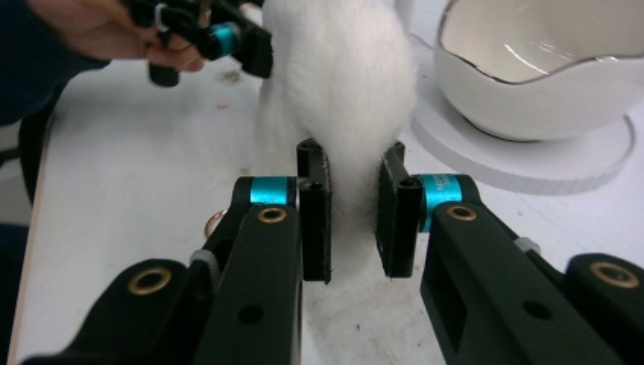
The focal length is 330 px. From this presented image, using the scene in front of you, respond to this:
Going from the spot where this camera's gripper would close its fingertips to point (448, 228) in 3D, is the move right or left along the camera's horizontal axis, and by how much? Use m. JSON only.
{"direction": "right", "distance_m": 0.018}

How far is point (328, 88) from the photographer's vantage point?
99 millimetres

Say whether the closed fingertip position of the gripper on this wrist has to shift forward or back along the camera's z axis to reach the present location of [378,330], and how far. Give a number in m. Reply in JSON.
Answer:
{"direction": "forward", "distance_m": 0.053}

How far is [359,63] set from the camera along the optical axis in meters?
0.10

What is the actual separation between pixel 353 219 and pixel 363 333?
0.09 metres

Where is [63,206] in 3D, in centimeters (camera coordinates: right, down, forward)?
(-18.3, 1.7, 23.2)

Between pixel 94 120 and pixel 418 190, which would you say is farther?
pixel 94 120

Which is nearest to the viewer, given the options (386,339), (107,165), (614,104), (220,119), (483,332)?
(483,332)

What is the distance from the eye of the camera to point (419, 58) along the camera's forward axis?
1.110 feet

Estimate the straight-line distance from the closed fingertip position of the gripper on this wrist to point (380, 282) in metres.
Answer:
0.09

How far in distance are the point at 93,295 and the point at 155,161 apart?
0.363 ft

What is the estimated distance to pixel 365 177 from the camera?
0.10 m

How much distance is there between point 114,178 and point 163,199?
1.98 inches

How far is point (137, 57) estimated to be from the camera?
26.1 cm

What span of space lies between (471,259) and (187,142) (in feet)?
0.86

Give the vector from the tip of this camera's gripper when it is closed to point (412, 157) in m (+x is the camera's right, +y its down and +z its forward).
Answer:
(0.061, -0.025, 0.141)

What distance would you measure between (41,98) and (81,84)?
104 millimetres

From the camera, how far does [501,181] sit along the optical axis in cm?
22.5

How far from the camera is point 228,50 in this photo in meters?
0.17

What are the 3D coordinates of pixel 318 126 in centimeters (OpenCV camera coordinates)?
(-0.1, -1.7, 10.3)

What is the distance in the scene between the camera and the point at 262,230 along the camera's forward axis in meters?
0.07

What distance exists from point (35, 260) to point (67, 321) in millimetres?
55

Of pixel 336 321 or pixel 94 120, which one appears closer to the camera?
pixel 336 321

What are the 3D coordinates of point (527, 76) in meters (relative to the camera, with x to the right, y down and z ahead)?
(0.155, -0.079, 0.246)

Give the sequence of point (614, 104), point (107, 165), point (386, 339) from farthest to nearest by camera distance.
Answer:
1. point (107, 165)
2. point (614, 104)
3. point (386, 339)

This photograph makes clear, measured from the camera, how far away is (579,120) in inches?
7.75
